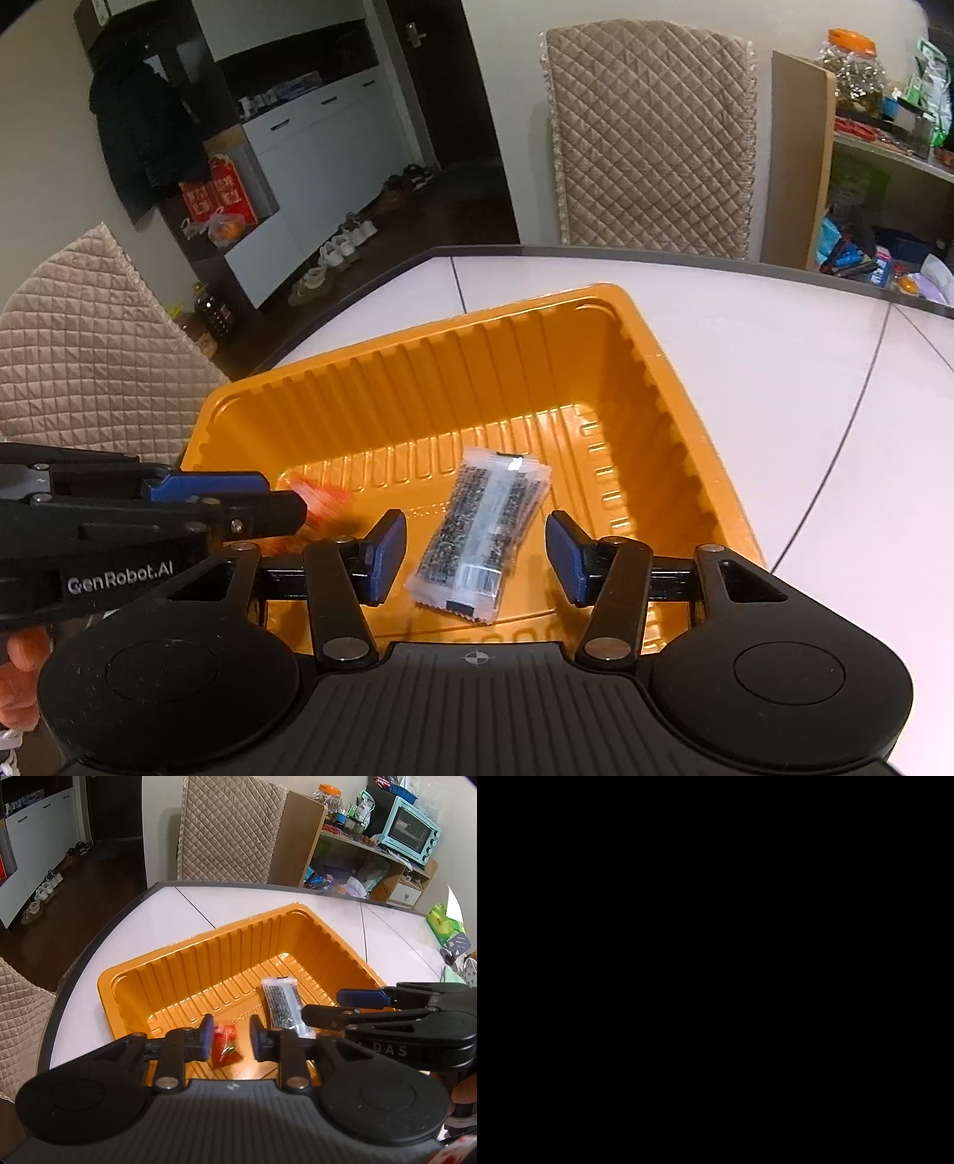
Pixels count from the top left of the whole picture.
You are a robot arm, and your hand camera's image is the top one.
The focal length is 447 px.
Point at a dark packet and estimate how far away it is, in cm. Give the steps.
Location: (482, 526)
Endpoints: (443, 516), (518, 547)
Span in pixels = √((518 − 443)² + (547 − 516)²) = 81 px
Physical span ≈ 4.0 cm
Distance from the camera = focal length × physical span ÷ span in pixels = 447 × 4.0 ÷ 81 = 22.1 cm
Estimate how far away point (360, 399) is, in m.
0.261
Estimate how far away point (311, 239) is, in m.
2.075
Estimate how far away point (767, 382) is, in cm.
24.6
